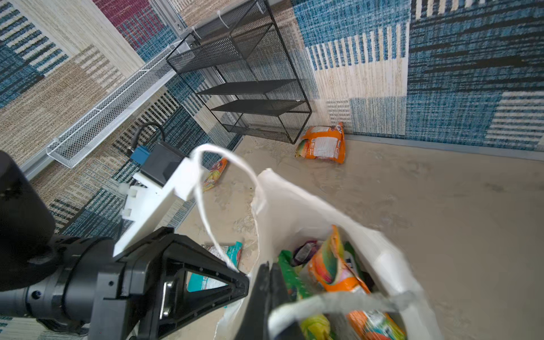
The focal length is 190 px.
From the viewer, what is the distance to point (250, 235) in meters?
0.532

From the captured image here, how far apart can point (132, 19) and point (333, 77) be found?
1.997ft

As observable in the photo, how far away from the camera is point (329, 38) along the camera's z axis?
42.8 cm

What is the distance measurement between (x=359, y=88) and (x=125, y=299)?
54.7cm

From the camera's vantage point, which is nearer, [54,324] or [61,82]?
[54,324]

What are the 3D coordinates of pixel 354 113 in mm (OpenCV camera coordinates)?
(242, -145, 542)

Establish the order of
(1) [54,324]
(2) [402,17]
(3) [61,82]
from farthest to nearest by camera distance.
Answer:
1. (3) [61,82]
2. (2) [402,17]
3. (1) [54,324]

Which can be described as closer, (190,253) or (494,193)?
(190,253)

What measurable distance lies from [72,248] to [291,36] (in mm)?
531

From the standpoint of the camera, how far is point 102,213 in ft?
1.969

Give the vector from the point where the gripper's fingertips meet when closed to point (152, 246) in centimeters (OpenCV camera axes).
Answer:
(-9.7, 1.1, 6.7)

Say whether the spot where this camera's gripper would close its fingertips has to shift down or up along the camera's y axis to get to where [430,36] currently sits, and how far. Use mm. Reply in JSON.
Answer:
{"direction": "up", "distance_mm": 266}

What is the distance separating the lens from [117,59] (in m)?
0.560

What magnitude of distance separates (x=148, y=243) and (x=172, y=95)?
0.648 meters

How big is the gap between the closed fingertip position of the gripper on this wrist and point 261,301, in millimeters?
25

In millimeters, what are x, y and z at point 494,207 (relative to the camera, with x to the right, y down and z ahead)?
(394, 65, 333)

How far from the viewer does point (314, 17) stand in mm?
412

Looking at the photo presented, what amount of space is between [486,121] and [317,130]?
1.167 ft

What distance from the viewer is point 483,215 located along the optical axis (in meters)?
0.334

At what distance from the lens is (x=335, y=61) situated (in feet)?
1.516

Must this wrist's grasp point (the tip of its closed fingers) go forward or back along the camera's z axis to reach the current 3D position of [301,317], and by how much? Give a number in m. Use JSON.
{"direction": "back", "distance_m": 0.029}

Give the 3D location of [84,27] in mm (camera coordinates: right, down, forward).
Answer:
(-483, -345, 499)

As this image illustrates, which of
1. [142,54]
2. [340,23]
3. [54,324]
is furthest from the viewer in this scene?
[142,54]

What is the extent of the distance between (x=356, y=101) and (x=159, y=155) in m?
0.501

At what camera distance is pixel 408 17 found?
331 millimetres

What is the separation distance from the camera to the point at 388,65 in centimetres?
40.6
